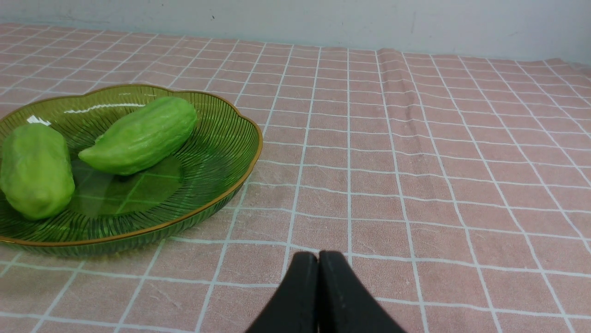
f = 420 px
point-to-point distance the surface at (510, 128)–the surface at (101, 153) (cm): 43.9
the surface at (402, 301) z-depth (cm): 29.0
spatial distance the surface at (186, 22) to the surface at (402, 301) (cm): 60.1
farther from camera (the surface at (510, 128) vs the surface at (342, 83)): surface at (342, 83)
